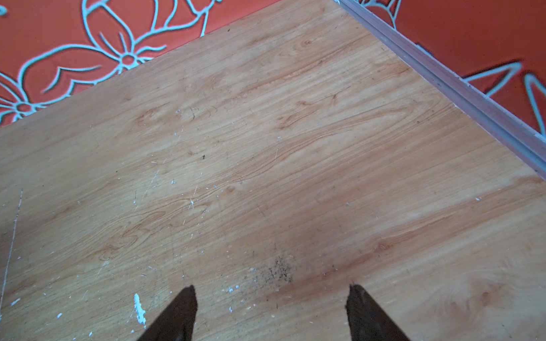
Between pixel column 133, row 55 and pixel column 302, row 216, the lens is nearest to pixel column 302, row 216.
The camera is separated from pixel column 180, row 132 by 318 millimeters.
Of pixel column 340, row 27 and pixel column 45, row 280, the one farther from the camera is pixel column 340, row 27.
